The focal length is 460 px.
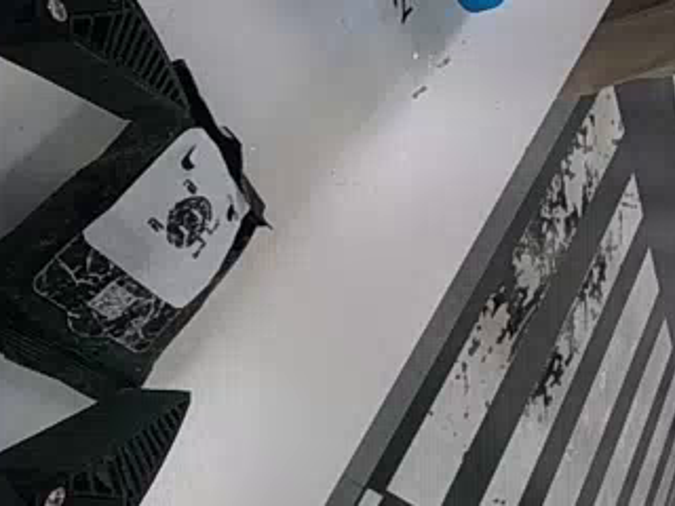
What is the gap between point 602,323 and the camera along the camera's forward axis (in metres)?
2.75

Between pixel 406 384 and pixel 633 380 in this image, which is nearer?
pixel 406 384

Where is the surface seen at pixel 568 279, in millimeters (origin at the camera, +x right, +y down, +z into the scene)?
(1212, 139, 2340)

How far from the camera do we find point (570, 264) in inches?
92.19

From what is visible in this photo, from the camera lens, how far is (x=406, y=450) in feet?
5.39

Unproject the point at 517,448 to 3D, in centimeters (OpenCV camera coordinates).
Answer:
(89.8, 97.3, 223.2)

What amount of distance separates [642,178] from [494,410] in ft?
6.42

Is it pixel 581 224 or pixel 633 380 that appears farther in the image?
pixel 633 380

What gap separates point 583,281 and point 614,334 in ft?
2.45

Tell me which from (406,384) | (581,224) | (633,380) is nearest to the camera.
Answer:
(406,384)

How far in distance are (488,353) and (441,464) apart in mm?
490

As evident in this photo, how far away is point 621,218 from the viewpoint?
2.71 metres

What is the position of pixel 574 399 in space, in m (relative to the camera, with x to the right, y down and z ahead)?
(1.410, 0.873, 2.646)

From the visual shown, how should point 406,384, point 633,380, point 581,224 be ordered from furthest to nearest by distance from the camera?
point 633,380 → point 581,224 → point 406,384

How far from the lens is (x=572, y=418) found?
2.65m

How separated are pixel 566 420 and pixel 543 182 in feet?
4.82

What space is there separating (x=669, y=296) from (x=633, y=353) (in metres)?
0.85

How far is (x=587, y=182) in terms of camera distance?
7.665 ft

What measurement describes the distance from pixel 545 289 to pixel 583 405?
1.07m

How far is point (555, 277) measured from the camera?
223.7 centimetres

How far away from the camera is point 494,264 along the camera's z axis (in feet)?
6.09

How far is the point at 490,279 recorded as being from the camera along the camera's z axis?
6.049 ft
